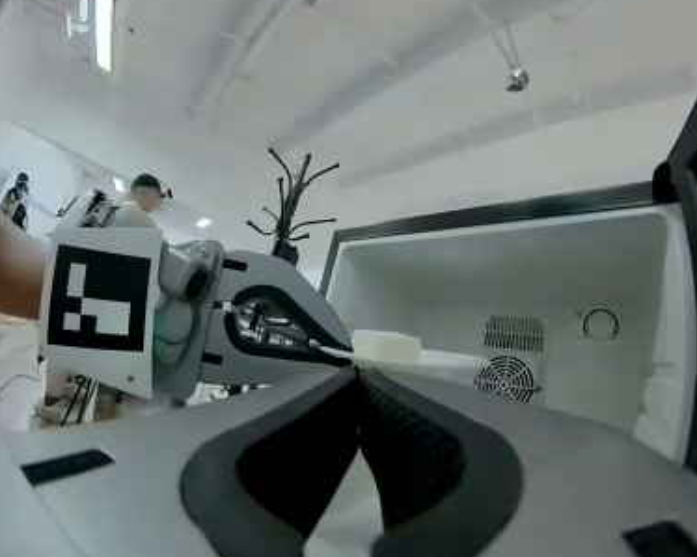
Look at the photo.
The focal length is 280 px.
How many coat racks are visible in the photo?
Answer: There is one coat rack visible.
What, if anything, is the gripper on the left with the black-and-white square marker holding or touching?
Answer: It is touching a white plate with a pale, block-shaped item on it.
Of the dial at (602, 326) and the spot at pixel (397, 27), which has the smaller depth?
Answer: The dial at (602, 326)
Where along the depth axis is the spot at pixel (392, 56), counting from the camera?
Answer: 2.64 meters
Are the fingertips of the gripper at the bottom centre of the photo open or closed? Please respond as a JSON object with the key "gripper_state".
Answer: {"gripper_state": "closed"}
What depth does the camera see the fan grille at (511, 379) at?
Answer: 0.38 meters
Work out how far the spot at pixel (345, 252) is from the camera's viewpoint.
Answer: 0.42 meters
